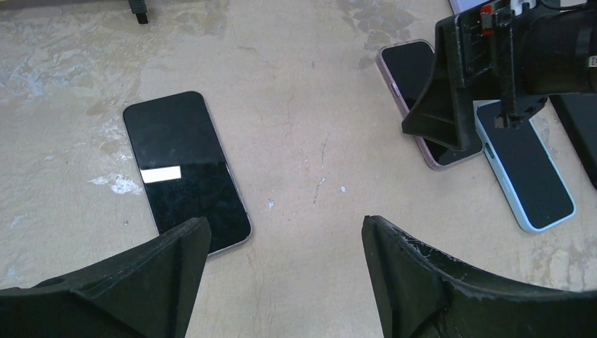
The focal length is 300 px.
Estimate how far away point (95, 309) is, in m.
0.067
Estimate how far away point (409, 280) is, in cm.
9.3
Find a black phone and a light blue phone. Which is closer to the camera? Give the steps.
Black phone: pixel (189, 186), depth ≈ 25.1 cm
Light blue phone: pixel (523, 165), depth ≈ 33.1 cm
Depths: 25.1 < 33.1
Closer: black phone
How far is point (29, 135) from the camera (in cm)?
24.2
